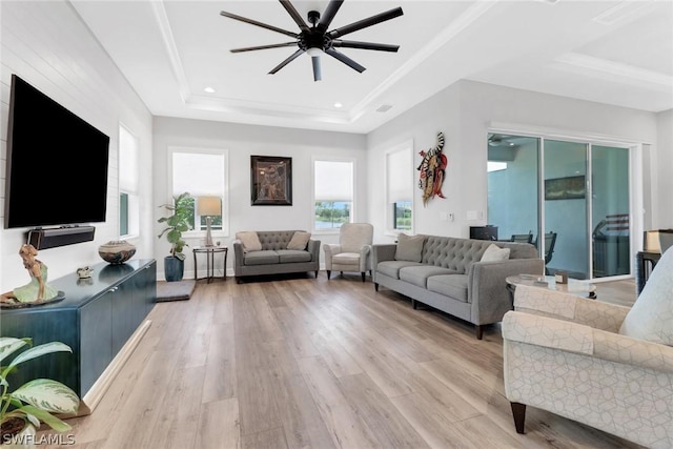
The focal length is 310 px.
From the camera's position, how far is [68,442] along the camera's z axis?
157 cm

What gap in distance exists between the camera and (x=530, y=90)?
4.63 meters

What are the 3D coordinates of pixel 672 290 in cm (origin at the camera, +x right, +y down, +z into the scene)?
(146, 29, 136)

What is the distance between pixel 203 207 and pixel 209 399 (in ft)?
13.1

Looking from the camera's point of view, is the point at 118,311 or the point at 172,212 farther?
the point at 172,212

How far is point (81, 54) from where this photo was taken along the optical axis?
9.20 ft

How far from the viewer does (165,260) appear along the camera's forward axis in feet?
16.9

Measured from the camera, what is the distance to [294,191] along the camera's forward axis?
21.1 feet

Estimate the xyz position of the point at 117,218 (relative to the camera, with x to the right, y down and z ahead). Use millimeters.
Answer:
(-2621, -75, 3740)

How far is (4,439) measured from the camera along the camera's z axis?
1.26 meters

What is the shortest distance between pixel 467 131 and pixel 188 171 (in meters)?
4.78

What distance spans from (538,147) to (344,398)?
4736mm

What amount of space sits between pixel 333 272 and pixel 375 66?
3.69 metres

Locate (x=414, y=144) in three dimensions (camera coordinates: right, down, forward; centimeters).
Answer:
(131, -133, 522)

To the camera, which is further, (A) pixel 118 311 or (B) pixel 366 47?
(B) pixel 366 47

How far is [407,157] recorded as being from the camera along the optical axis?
5.52 m

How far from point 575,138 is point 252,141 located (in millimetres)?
5570

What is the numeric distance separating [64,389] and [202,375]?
1.13 meters

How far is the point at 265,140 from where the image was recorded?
623 centimetres

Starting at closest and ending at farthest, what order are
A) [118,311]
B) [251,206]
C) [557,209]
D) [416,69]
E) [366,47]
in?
[118,311]
[366,47]
[416,69]
[557,209]
[251,206]

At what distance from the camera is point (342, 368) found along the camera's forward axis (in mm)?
2318

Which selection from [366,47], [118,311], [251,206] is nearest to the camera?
[118,311]

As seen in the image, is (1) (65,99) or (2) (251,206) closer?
(1) (65,99)
